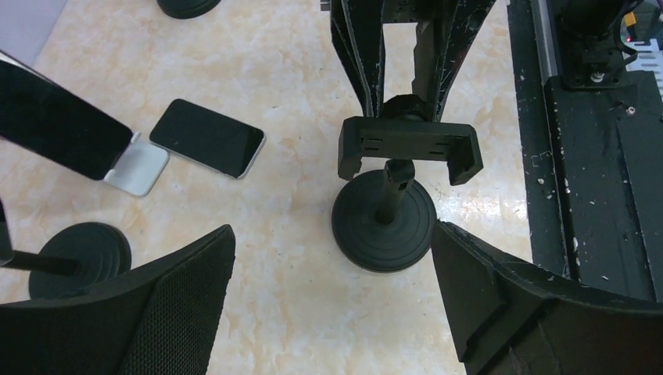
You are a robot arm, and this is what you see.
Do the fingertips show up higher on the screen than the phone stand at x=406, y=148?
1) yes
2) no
2
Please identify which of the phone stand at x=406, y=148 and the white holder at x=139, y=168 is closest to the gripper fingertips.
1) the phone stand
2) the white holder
1
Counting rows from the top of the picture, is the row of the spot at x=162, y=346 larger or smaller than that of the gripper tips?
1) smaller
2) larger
2
